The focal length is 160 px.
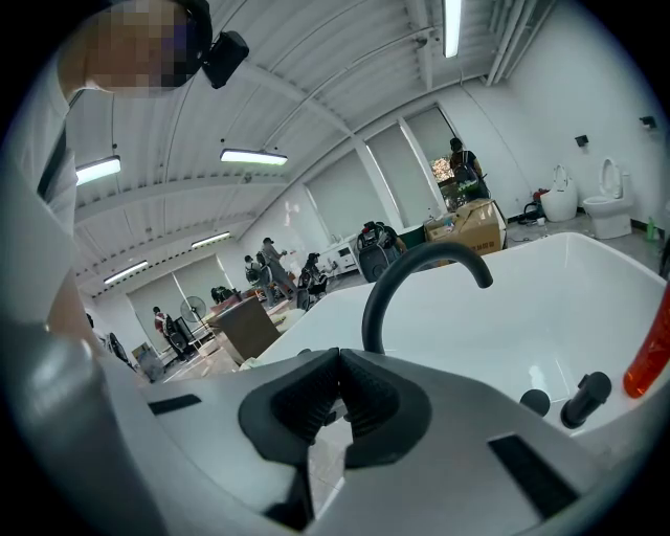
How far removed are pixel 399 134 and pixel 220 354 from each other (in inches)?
261.87

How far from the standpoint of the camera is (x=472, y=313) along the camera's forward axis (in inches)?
18.80

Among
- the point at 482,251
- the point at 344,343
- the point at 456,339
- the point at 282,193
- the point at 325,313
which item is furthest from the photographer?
the point at 282,193

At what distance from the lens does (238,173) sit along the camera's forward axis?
300.8 cm

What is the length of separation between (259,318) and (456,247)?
7.079 ft

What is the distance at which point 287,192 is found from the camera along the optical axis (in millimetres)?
4697

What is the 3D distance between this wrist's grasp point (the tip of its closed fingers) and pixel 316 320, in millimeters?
948

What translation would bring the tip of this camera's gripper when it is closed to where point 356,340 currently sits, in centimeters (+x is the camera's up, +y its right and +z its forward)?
(-28.8, 9.4, 58.5)

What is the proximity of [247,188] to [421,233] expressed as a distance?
14.899 feet

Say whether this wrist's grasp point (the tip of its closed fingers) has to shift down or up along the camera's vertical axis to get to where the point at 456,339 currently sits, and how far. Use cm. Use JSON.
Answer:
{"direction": "down", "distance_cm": 19.2}

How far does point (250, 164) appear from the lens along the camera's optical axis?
299.2cm

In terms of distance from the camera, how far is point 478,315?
1.490ft

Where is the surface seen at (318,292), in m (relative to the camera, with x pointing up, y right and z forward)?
(-0.571, -0.418, 3.483)

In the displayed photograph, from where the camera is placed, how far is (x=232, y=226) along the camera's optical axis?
533.6cm

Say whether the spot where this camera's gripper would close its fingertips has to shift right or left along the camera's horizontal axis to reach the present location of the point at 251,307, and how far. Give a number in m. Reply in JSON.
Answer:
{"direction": "left", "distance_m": 1.074}

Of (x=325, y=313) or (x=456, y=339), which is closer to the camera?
(x=456, y=339)

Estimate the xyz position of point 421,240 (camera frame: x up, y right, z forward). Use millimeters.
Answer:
(524, 1642, 2891)

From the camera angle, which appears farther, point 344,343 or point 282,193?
point 282,193

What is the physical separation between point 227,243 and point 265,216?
1984 mm

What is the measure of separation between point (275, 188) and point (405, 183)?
12.537 ft

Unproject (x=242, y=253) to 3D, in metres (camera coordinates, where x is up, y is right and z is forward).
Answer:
(0.531, -3.874, 5.900)

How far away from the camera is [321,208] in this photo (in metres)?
4.61

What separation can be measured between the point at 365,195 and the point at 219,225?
4.71 meters

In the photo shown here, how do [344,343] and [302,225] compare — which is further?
[302,225]

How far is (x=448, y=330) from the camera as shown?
483 millimetres

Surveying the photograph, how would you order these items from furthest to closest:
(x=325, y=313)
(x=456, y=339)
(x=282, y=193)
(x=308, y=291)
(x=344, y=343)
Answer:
(x=282, y=193)
(x=308, y=291)
(x=325, y=313)
(x=344, y=343)
(x=456, y=339)

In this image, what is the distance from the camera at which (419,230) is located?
111.38 inches
